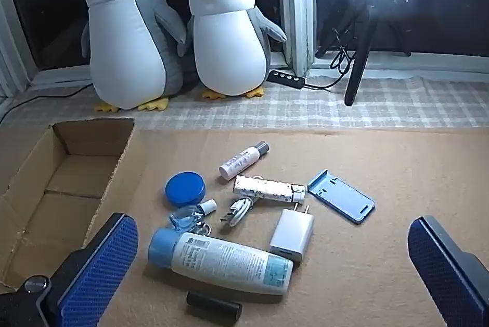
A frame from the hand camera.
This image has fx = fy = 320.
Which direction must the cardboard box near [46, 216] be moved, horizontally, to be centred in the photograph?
right

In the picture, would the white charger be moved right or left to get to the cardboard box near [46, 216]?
left

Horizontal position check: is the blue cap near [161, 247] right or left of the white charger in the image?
left

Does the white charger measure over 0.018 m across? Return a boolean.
True

